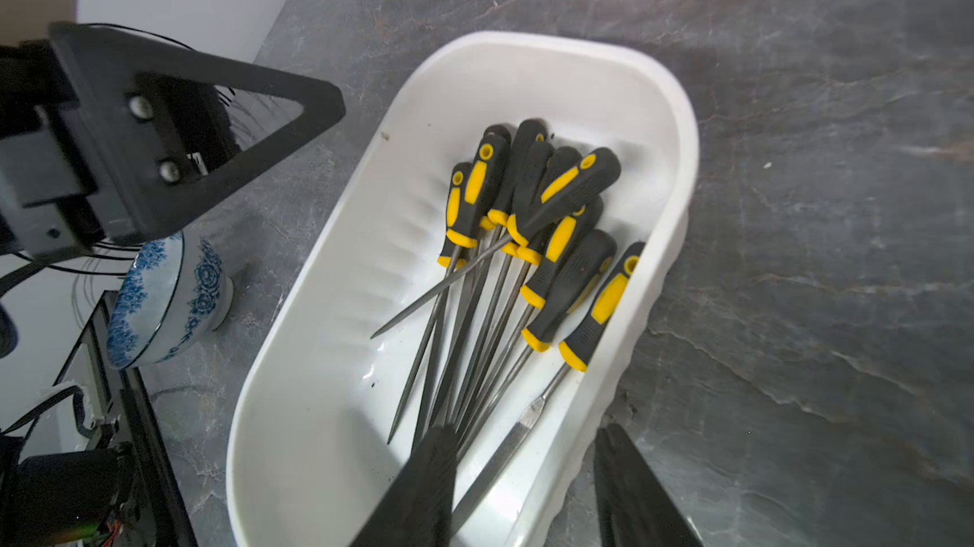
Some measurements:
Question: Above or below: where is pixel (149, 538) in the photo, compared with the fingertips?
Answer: below

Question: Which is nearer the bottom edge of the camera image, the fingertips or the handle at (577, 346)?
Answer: the fingertips

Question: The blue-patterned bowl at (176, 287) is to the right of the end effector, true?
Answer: no

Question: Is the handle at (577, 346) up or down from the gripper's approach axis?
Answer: down

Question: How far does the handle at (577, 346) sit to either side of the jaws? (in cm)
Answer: right 2.3 centimetres

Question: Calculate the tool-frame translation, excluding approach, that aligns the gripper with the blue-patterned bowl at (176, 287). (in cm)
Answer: left 27.4 centimetres; down 8.6 centimetres

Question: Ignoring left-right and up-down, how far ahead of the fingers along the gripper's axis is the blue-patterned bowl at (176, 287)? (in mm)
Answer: around 182 millimetres

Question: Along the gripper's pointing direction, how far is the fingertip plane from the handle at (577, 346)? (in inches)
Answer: around 2.6 inches

